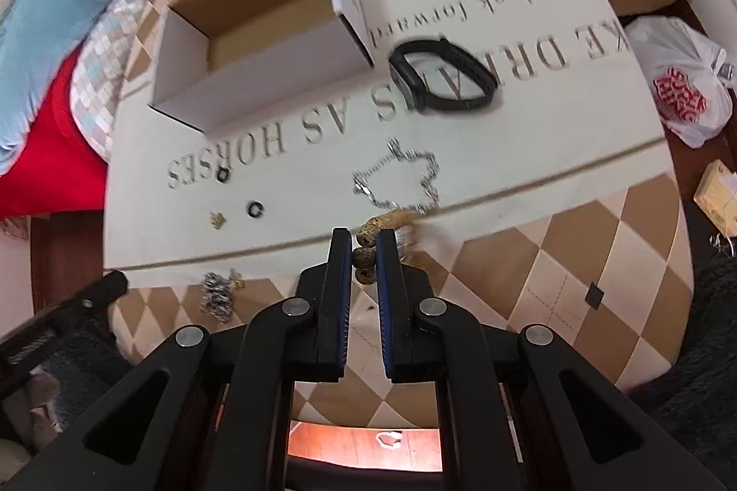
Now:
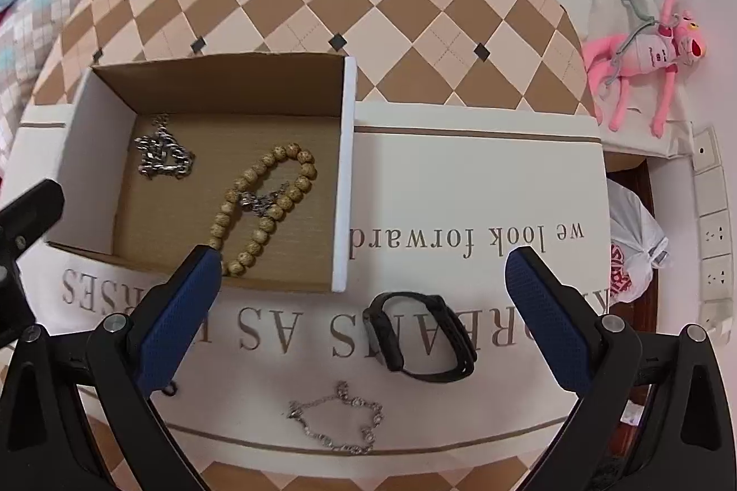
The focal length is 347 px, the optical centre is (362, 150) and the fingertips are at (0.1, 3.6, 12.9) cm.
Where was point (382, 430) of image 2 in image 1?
[441, 181]
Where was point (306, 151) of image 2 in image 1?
out of view
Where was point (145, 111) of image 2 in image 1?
[214, 33]
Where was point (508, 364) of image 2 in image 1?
[538, 93]
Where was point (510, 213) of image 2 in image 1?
out of view
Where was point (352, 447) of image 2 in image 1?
[418, 206]
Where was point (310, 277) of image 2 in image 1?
[345, 63]
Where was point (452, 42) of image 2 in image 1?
out of view
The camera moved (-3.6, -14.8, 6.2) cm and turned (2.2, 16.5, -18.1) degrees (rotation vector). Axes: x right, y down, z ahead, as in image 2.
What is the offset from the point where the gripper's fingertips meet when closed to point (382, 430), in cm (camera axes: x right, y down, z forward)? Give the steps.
Same point in image 1: (441, 181)
Lens distortion: too large to triangulate
Depth ≈ 17.1 cm
Right of the camera ≈ 1.3 cm
Down from the camera ≈ 18.2 cm
Offset = (right, down, depth) − fingertips = (1.3, 18.2, 17.1) − (0.1, 3.6, 12.9) = (1.2, 14.6, 4.2) cm
Between the fingers? no
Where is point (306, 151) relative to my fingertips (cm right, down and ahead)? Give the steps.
Same point in image 1: out of view, so can't triangulate
Depth ≈ 22.7 cm
Right of the camera = (x − centre x) × depth ÷ focal length = (306 − 362) × 22.7 ÷ 347 = -3.7 cm
Down from the camera = (y − centre y) × depth ÷ focal length = (151 − 150) × 22.7 ÷ 347 = 0.1 cm
Offset = (right, down, depth) − fingertips = (-3.7, 0.1, 22.7) − (0.1, 3.6, 12.9) = (-3.8, -3.5, 9.8) cm
Between the fingers? no
